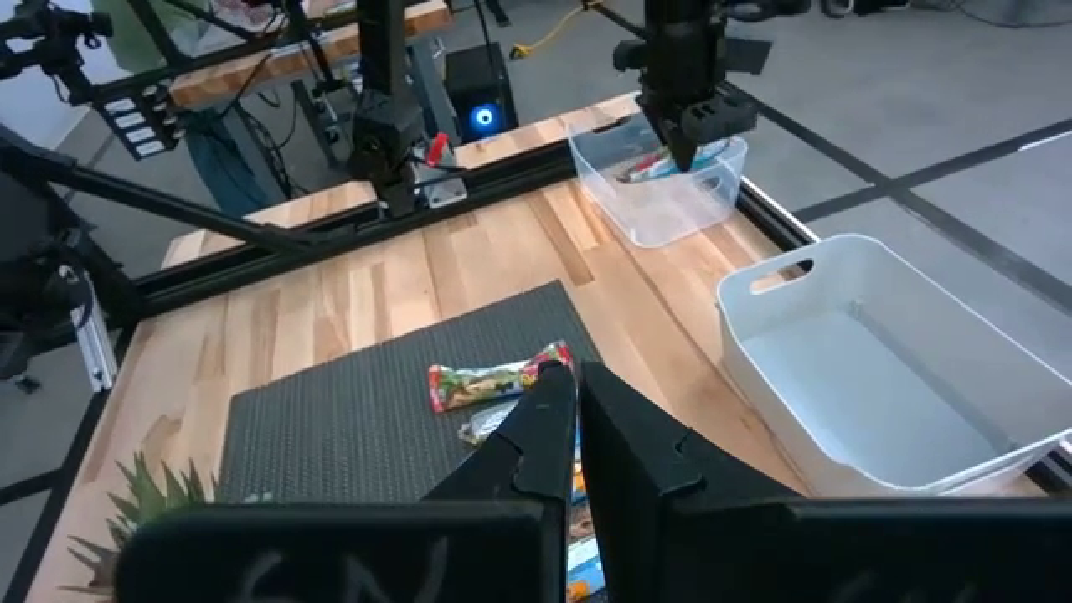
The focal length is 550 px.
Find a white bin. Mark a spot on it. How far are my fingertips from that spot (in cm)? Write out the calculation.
Where the fingertips would meet: at (584, 388), depth ≈ 10.9 cm
White bin: at (910, 404), depth ≈ 40.3 cm
Ahead = object depth - fingertip depth = 40.3 - 10.9 = 29.4 cm
Right of the fingertips ≈ 27.2 cm
Down from the fingertips ≈ 6.3 cm
Total distance = √(ahead² + right² + down²) = √(29.4² + 27.2² + 6.3²) = 40.5 cm
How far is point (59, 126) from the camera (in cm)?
345.3
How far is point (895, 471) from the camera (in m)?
0.372
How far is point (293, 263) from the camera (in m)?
0.698
